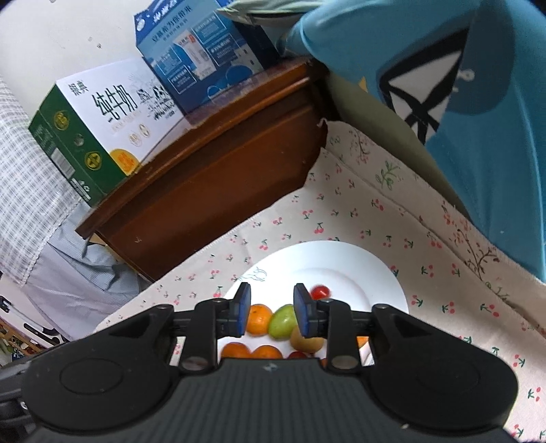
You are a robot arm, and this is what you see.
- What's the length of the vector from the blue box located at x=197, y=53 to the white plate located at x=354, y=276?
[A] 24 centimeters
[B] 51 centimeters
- B
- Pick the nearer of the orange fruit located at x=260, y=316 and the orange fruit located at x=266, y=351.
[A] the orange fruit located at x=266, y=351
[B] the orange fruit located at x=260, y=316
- A
